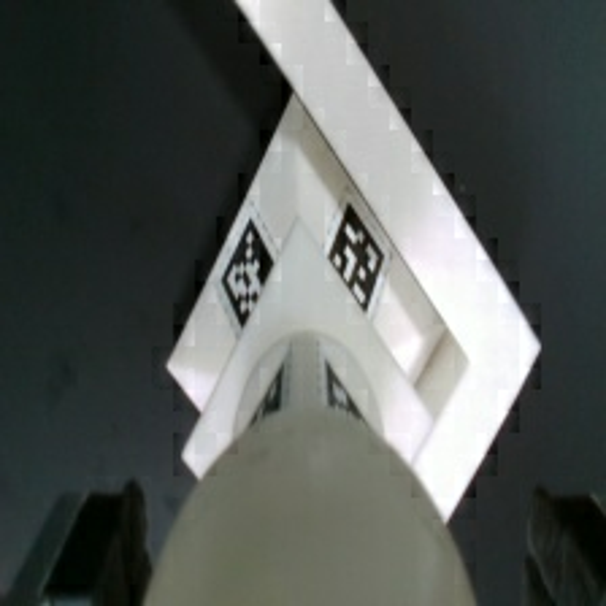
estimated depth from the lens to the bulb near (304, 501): 6.8 cm
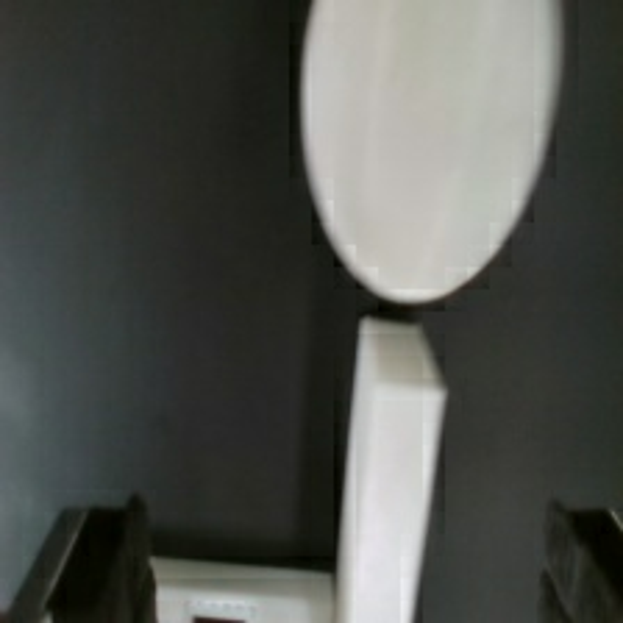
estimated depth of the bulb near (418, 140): 10.2 cm
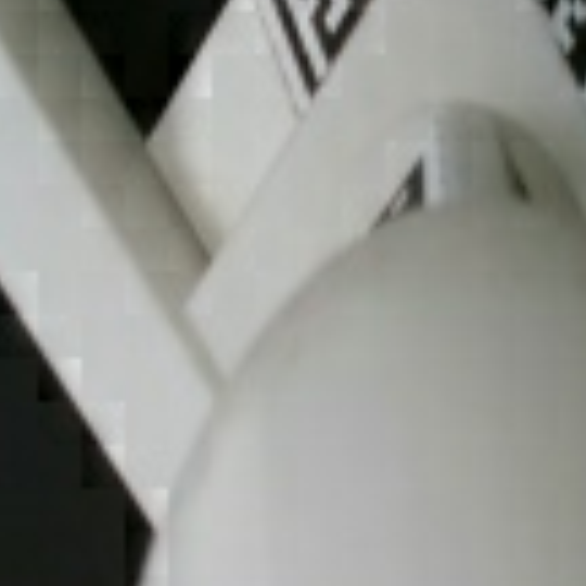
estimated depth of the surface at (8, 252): 16.5 cm
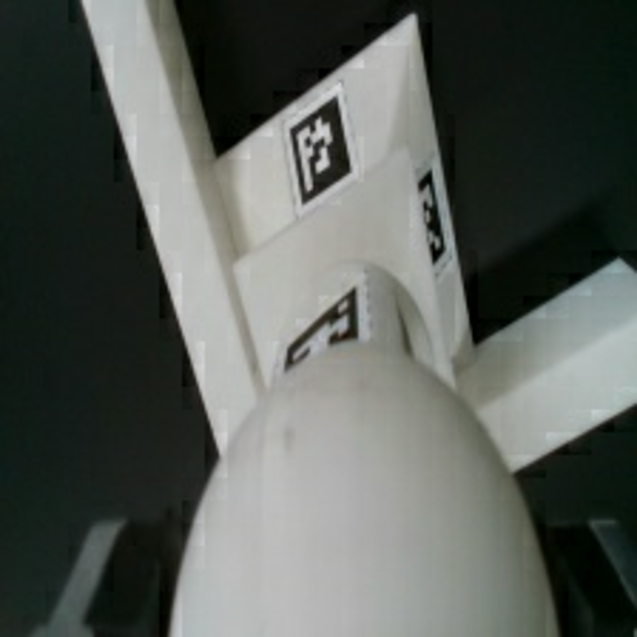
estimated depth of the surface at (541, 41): 18.1 cm
